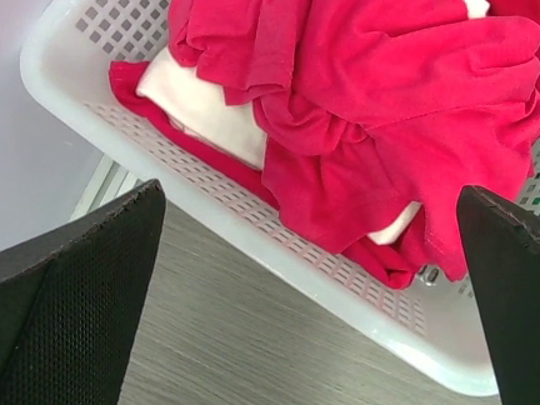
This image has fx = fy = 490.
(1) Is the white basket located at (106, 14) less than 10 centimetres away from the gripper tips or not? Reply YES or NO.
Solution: NO
